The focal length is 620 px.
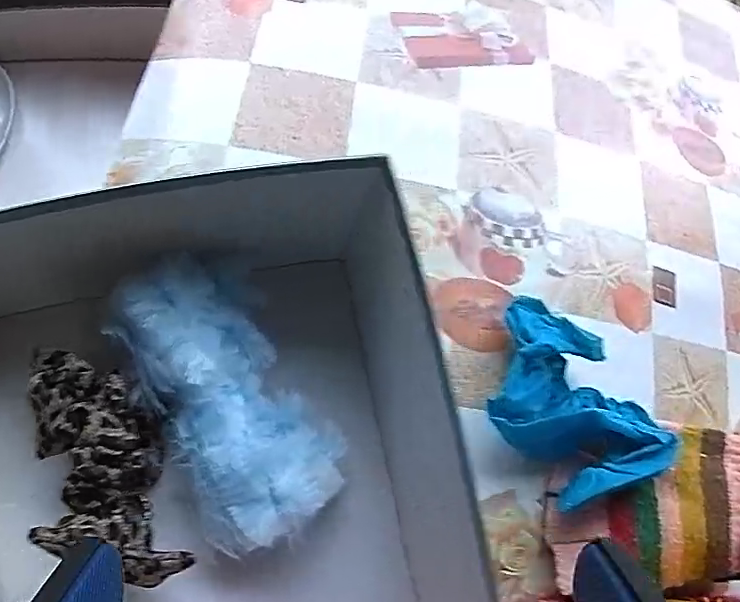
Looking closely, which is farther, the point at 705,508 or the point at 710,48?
the point at 710,48

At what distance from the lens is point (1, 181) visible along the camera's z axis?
2.880 feet

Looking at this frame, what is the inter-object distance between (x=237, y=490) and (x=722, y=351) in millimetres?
317

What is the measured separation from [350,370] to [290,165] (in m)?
0.117

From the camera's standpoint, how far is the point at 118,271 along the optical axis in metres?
0.267

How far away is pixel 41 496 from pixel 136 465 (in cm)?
6.5

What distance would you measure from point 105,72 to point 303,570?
3.260ft

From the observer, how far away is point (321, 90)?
35.7 cm

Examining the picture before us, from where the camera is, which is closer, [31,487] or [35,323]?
[31,487]

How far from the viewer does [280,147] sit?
33.9cm

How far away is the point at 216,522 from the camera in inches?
9.19

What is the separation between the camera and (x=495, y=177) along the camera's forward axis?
0.362 meters

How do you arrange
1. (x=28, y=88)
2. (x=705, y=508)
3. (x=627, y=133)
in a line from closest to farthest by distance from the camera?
(x=705, y=508) → (x=627, y=133) → (x=28, y=88)

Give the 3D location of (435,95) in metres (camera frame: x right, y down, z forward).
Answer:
(0.042, -0.131, 0.373)

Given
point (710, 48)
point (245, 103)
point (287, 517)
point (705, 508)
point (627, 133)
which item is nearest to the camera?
point (287, 517)

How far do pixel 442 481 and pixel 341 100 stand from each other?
23.7 centimetres

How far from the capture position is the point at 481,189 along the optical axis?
1.172ft

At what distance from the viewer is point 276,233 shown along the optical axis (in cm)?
27.6

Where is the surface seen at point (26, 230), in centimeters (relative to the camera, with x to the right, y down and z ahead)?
(-13.1, -3.0, 20.9)

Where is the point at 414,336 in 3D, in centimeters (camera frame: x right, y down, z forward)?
(1.7, 1.3, 23.3)

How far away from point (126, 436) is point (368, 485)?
117 millimetres

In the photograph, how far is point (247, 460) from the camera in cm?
23.7

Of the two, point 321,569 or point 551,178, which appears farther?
point 551,178
